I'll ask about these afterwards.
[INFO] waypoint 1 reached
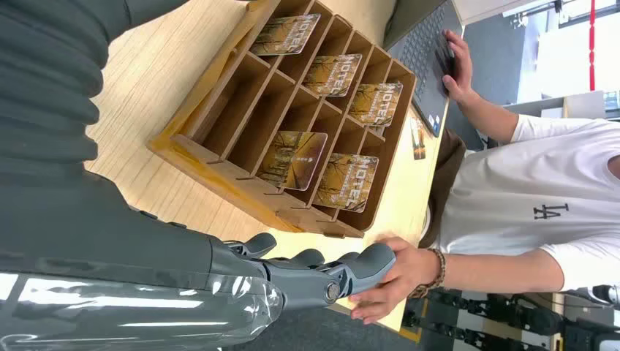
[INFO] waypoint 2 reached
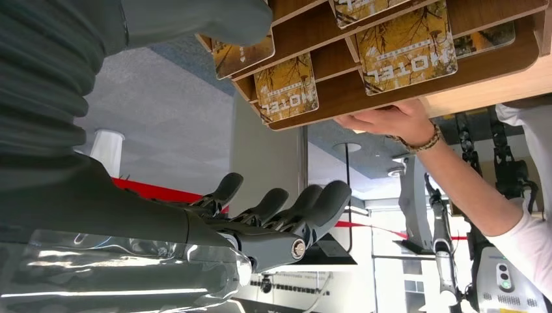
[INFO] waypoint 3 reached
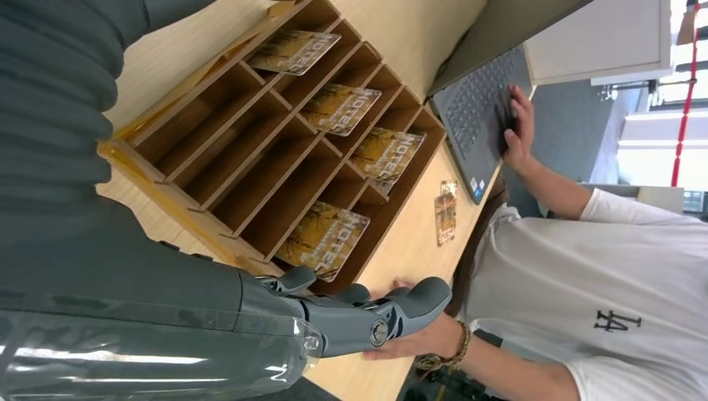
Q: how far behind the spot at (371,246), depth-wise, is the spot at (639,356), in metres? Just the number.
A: 0.266
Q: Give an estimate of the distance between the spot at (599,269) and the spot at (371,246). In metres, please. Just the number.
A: 0.521
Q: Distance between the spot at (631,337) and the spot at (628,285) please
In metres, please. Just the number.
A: 0.079
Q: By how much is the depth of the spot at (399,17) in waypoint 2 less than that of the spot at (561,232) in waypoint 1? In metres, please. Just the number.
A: 0.444
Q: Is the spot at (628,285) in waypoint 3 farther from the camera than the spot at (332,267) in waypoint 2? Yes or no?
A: no
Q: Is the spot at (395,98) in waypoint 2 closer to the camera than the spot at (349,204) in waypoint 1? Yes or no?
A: yes
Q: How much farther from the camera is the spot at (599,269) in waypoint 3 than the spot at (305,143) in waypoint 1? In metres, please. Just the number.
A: 0.340
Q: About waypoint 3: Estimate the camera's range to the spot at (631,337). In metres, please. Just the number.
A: 0.545
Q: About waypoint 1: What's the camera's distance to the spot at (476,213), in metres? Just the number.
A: 0.719
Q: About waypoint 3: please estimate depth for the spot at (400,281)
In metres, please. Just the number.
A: 0.521
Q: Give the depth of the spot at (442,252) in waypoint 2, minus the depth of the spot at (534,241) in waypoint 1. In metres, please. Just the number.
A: 0.955
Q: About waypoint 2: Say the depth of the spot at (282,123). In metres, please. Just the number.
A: 0.241
